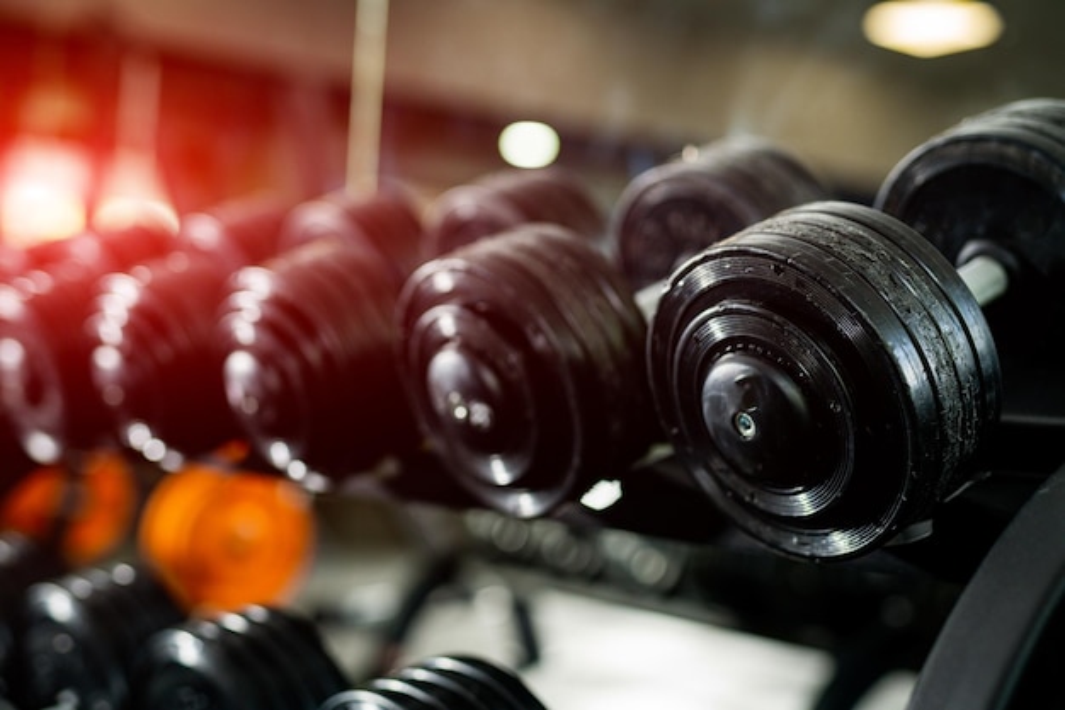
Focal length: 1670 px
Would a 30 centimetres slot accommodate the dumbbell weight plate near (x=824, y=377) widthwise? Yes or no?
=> yes
